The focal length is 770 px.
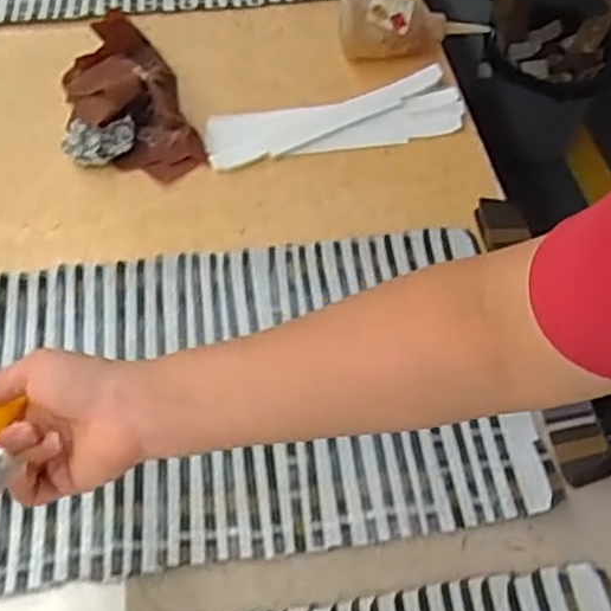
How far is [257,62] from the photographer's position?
811 mm

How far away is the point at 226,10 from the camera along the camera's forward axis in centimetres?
86.6

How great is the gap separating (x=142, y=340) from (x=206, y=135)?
22.5 cm

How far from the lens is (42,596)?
54.7 centimetres

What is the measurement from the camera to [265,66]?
80.6 cm

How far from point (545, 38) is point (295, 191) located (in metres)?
1.046

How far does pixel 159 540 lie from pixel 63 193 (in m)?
0.340

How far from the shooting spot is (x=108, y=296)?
670 mm

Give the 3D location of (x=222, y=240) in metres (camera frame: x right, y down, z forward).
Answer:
(-0.075, -0.059, 0.695)

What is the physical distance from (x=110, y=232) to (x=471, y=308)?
419mm

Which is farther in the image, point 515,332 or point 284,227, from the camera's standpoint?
point 284,227

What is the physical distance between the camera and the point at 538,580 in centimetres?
53.6

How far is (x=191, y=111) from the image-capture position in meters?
0.790

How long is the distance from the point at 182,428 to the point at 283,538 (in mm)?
183

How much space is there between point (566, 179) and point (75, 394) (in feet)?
4.647

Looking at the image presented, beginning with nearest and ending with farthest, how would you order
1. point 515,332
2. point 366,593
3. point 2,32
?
1. point 515,332
2. point 366,593
3. point 2,32

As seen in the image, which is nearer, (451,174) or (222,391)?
(222,391)

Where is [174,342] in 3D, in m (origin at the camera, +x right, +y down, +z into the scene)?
(-0.110, 0.030, 0.658)

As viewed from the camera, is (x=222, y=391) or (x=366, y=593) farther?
(x=366, y=593)

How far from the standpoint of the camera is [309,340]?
407mm

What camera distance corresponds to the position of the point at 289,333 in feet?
1.363

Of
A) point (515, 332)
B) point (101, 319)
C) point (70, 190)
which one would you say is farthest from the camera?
point (70, 190)

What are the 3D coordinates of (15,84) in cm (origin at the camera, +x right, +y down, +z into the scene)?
(-30.2, -23.1, 80.4)
